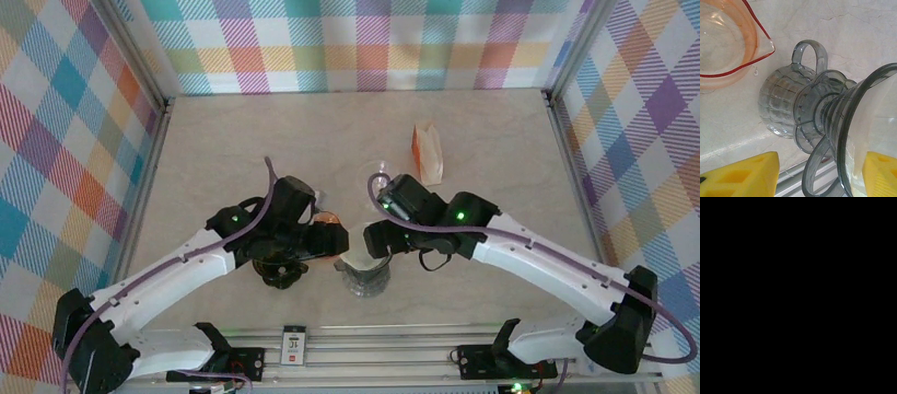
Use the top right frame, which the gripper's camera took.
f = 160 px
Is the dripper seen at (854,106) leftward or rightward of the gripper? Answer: right
